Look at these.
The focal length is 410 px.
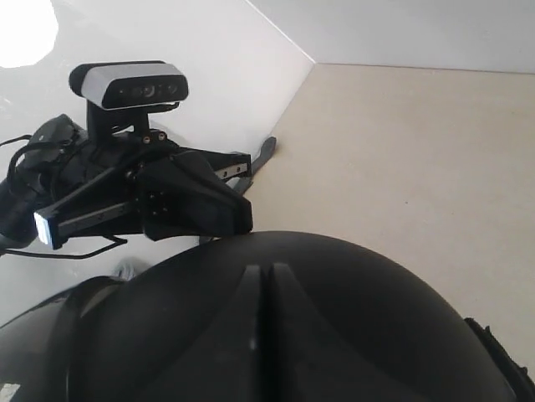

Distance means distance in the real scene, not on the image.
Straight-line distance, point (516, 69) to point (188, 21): 64 cm.
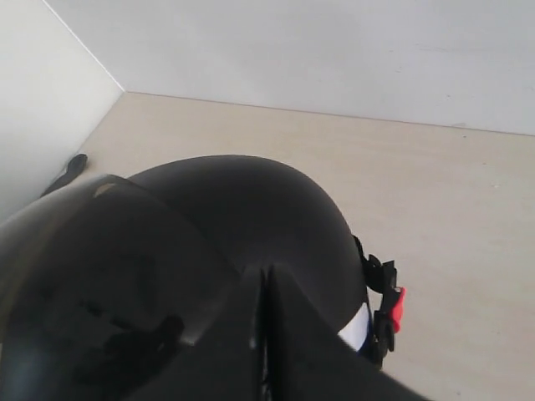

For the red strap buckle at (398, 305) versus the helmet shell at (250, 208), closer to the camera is the helmet shell.
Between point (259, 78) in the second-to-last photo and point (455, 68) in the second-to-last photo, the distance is 48 cm.
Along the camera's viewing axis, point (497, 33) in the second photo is 48 cm out.
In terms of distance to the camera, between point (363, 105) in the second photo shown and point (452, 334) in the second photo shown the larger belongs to point (363, 105) in the second photo shown.
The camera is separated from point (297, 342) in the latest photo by 8 cm.
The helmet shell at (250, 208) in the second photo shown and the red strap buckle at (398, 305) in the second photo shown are 13 cm apart.
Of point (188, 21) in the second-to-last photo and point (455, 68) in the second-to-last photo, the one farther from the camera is point (188, 21) in the second-to-last photo.
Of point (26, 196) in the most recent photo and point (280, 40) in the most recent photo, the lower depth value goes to point (280, 40) in the most recent photo.
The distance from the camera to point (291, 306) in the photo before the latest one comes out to 9 cm.
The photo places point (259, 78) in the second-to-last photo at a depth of 100 cm.
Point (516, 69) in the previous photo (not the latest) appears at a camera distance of 55 cm.
